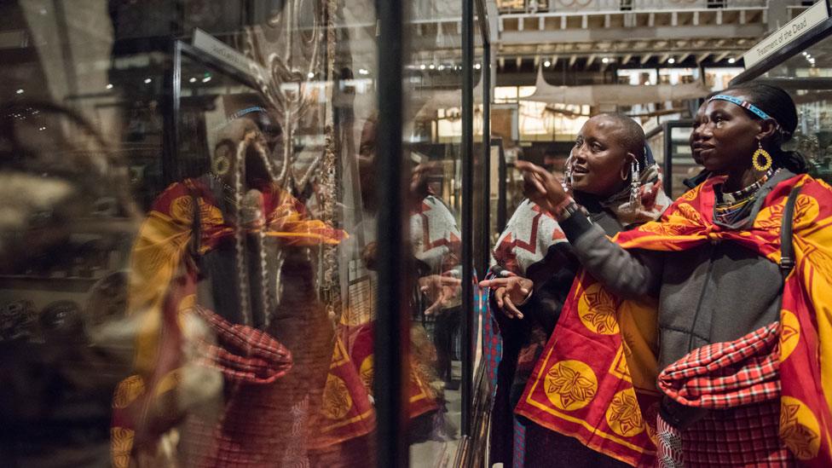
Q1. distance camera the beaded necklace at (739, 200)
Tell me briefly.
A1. Roughly 1.9 m.

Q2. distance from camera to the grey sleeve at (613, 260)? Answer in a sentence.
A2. It's 1.9 m away.

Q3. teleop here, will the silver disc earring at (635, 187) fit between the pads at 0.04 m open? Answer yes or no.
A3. Yes

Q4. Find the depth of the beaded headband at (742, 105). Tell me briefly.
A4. About 2.0 m from the camera.

